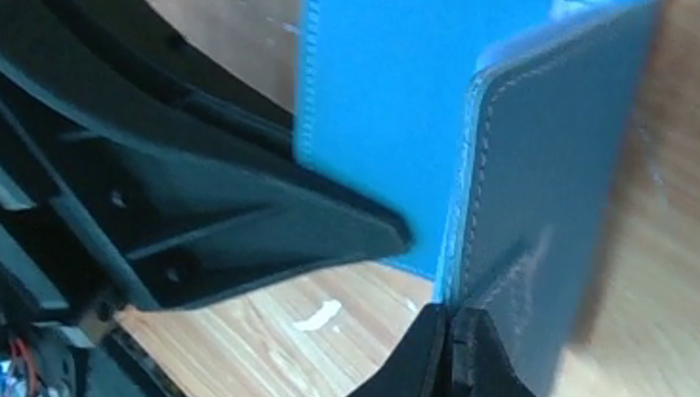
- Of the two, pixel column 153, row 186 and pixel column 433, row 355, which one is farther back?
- Pixel column 153, row 186
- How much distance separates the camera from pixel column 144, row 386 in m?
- Approx. 0.462 meters
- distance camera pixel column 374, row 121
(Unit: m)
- Approx. 0.213 meters
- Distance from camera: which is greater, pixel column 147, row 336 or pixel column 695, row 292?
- Pixel column 147, row 336
